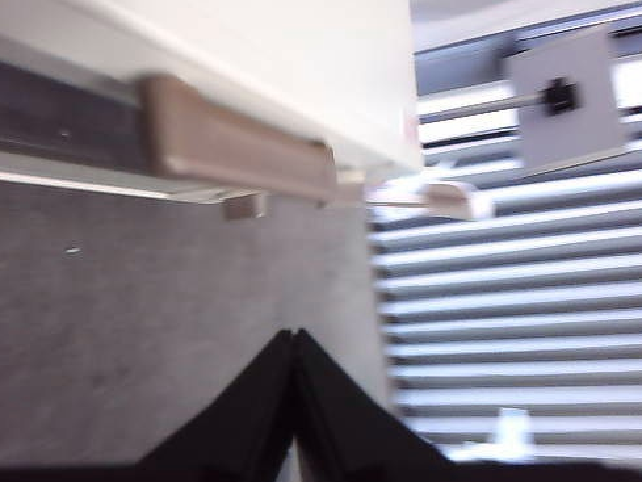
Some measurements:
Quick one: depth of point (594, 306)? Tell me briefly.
It's roughly 149.1cm from the lens.
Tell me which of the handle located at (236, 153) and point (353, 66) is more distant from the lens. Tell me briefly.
Point (353, 66), by depth.
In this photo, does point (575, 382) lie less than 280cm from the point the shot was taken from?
Yes.
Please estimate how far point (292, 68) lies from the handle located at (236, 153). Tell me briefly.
roughly 4.1cm
